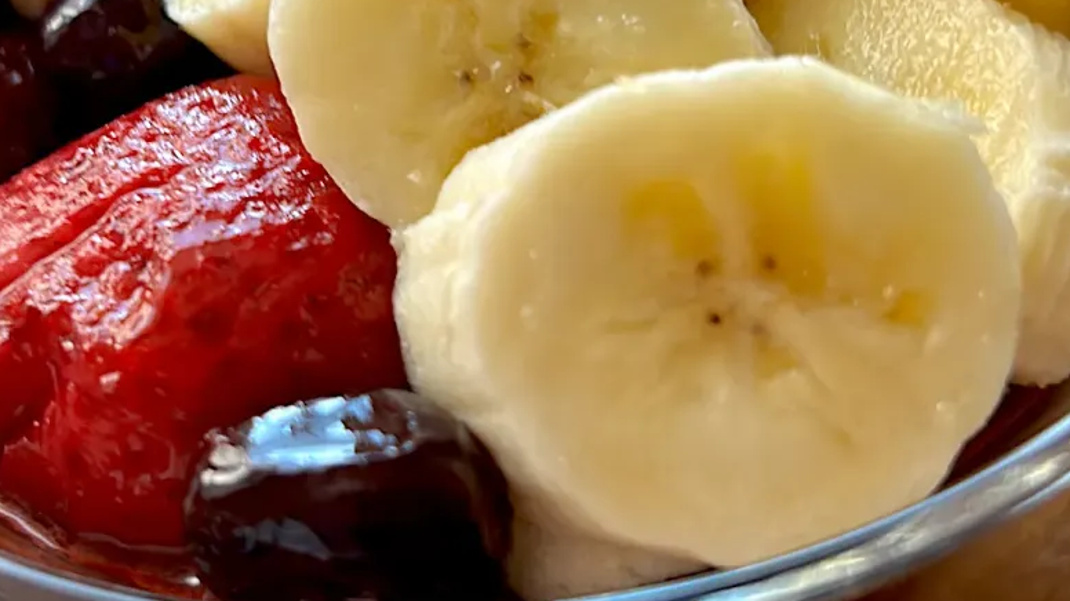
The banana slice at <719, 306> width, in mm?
32 millimetres or so.

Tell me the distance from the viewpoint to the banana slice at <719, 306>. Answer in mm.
The camera is 133 millimetres from the banana slice at <719, 306>.

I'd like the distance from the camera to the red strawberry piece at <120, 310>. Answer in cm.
Close to 14.3 centimetres.

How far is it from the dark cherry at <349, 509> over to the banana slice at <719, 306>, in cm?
It comes to 2.3 centimetres.

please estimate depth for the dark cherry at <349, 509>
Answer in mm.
The camera is 128 millimetres from the dark cherry at <349, 509>.

